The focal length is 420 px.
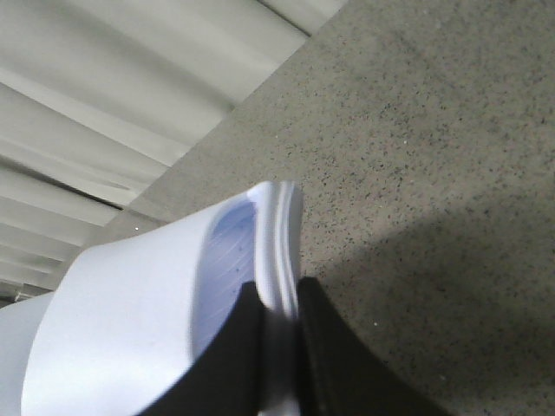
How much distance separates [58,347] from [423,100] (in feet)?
0.94

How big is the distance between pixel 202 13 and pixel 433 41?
297 millimetres

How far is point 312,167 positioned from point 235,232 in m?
0.26

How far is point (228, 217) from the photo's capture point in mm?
165

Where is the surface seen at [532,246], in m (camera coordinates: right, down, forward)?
(0.130, 0.025, 0.221)

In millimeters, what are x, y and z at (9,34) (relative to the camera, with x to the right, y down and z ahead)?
(-353, -214, 554)

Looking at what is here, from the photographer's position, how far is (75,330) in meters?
0.17

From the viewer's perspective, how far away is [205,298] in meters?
0.15

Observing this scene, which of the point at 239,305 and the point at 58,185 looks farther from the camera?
the point at 58,185

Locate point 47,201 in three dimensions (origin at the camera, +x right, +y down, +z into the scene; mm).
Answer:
(-500, 5, 916)

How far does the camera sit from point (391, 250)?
0.29m

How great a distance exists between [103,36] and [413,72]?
0.41 metres

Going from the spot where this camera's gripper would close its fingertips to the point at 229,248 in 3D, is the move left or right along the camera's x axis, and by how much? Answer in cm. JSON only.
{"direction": "left", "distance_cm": 2.1}

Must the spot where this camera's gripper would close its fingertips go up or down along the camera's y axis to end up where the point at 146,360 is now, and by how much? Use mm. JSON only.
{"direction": "down", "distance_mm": 22}

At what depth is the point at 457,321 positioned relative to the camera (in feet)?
0.78

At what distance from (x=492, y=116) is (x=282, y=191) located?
7.92 inches

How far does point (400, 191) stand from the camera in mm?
310

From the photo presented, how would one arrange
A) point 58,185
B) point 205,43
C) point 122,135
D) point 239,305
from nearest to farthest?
point 239,305 → point 205,43 → point 122,135 → point 58,185

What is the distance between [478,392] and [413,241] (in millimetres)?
97

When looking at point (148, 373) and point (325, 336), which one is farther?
point (148, 373)

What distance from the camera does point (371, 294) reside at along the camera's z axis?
0.960ft

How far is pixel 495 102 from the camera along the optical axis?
275 mm

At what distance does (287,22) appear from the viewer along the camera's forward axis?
0.52 meters

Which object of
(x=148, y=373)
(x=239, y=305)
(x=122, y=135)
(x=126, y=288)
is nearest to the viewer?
(x=239, y=305)

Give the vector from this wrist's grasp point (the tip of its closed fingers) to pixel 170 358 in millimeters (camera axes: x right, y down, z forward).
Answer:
(-37, 20, 22)

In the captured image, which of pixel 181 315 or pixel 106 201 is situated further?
pixel 106 201

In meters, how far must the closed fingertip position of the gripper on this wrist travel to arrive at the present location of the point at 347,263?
0.21
